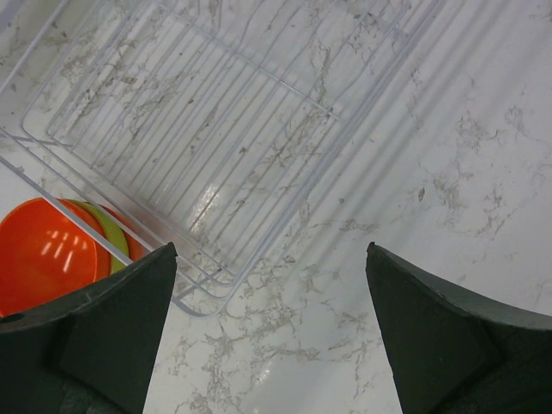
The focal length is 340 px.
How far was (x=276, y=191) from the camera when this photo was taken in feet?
1.19

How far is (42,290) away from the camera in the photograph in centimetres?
29.6

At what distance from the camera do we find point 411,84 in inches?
13.95

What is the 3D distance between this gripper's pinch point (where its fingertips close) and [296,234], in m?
0.21

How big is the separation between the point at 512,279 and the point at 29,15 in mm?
630

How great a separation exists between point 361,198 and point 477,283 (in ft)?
0.46

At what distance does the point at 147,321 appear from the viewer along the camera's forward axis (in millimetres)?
117

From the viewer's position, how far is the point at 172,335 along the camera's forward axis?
1.186 ft

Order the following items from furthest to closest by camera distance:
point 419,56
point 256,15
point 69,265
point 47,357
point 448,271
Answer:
point 256,15 > point 419,56 > point 448,271 > point 69,265 > point 47,357

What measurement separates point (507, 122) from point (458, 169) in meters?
0.07

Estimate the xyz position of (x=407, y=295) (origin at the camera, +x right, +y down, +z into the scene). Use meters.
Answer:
(0.042, 0.028, 0.106)

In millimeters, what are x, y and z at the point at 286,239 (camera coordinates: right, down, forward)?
(13, 33, 356)

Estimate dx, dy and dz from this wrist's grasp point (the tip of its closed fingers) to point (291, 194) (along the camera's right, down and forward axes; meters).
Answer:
(0.021, -0.035, 0.210)

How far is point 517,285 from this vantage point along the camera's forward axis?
1.065ft

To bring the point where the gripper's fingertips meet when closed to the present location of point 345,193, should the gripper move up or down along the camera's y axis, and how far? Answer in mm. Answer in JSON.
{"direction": "up", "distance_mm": 36}

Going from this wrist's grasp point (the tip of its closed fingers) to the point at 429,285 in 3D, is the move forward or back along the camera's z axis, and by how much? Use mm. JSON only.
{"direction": "back", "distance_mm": 51}

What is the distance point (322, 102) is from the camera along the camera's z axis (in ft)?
1.20

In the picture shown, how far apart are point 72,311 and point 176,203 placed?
0.988ft

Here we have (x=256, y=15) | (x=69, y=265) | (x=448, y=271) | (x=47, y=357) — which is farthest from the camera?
(x=256, y=15)

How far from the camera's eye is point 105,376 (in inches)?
3.47

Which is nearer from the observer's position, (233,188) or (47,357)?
(47,357)

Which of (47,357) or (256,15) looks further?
(256,15)

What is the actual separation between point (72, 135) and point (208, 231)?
0.20 m

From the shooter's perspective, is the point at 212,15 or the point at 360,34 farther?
the point at 212,15

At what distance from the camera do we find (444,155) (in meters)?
0.34

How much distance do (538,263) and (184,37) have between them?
0.45 metres

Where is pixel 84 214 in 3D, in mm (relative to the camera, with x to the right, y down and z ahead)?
(-158, 5, 279)
